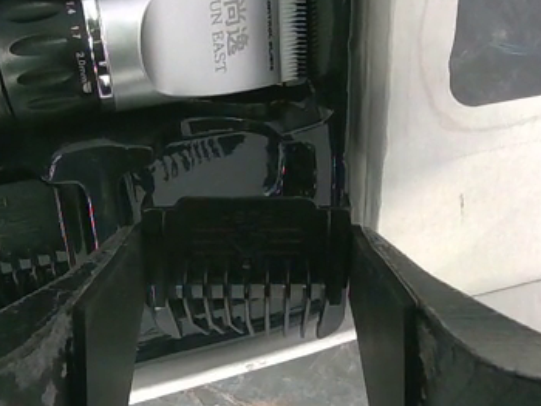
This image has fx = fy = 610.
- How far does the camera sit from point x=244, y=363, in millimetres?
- 188 mm from the camera.
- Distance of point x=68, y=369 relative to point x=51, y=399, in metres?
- It's about 0.008 m.
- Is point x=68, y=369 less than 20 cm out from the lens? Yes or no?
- Yes.
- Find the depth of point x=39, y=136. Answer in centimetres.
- Approximately 14.5 cm.
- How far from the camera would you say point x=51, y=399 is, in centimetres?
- Roughly 8.2 cm from the viewpoint.
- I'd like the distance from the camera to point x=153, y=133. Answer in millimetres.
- I'd estimate 152 mm.
